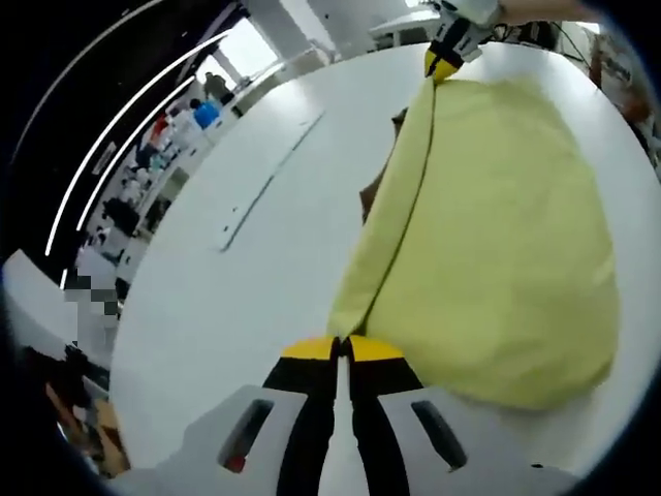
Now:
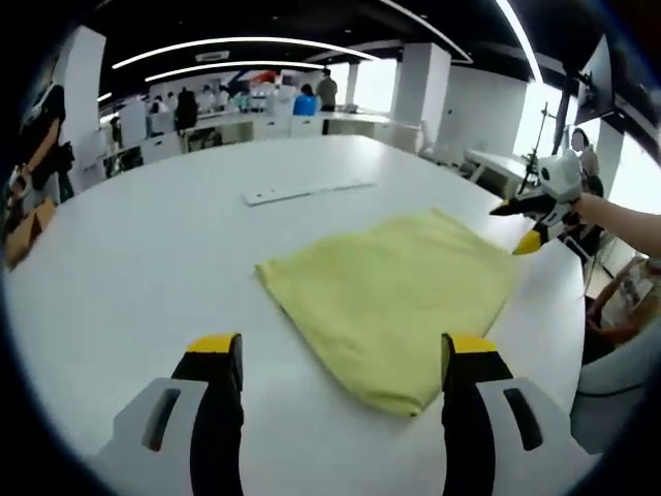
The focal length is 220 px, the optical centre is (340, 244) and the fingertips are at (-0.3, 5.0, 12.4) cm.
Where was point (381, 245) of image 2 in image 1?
[408, 168]
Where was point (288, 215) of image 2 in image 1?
[270, 221]
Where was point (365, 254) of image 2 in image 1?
[409, 201]
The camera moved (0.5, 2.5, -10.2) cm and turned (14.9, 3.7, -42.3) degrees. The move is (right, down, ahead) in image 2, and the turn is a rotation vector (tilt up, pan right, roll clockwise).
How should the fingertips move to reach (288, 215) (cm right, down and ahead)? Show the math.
In image 1: (270, 221)
Lens distortion: small
Without the rotation = (270, 221) rotated by (-14.9, -3.7, 42.3) degrees = (271, 227)
Disparity in x = 271 - 288 = -17 px
Pixels from centre = 271 - 340 = -69 px
Depth = (focal length * move right - pixels from centre * move ahead) / disparity = (220 * 0.5 - (-69) * (-10.2)) / (-17) = (110 - 703.8) / (-17) = -593.8 / (-17) = 34.9 cm
Right of the camera ≈ -8.4 cm
Down from the camera ≈ -4.7 cm
Offset = (right, down, depth) - fingertips = (-8.4, -4.7, 34.9) - (-0.3, 5.0, 12.4) = (-8.1, -9.7, 22.5) cm
Between the fingers? no
